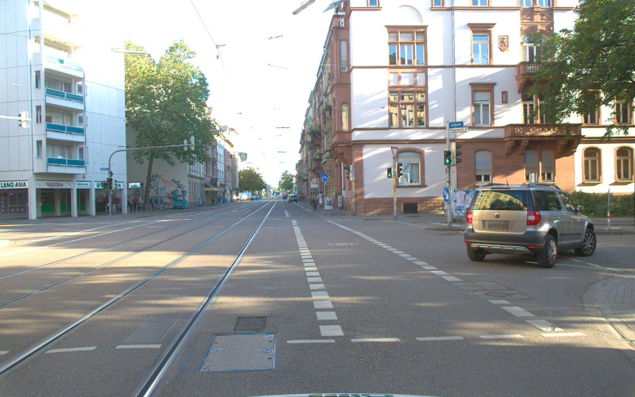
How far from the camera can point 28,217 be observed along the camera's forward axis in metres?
49.2

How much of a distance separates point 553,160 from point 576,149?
1923 millimetres

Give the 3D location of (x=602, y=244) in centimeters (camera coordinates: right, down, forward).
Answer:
(778, 131, 1485)

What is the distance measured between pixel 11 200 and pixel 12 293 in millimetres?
44785

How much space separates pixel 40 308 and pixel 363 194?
1168 inches

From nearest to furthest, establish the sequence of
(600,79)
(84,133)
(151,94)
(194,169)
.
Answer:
(600,79), (84,133), (151,94), (194,169)

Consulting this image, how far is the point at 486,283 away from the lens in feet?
29.4

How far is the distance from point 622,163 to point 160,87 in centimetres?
4984

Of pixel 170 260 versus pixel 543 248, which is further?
pixel 170 260

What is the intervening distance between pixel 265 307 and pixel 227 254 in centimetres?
704

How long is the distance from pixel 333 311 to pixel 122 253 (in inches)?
390

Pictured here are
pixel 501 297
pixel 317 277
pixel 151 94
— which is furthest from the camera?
pixel 151 94

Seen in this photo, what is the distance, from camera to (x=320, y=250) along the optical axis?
45.9ft

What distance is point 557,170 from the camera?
37.5 metres

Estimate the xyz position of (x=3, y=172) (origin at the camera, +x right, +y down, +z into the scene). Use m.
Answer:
(-27.20, -1.85, 45.46)

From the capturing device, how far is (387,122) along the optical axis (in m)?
36.7

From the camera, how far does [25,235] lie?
25.9m

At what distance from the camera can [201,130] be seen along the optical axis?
6192 cm

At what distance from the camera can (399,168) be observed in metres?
31.3

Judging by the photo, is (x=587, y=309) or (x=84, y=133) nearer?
(x=587, y=309)

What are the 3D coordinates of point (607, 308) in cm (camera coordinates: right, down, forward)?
(376, 143, 704)

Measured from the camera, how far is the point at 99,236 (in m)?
23.0
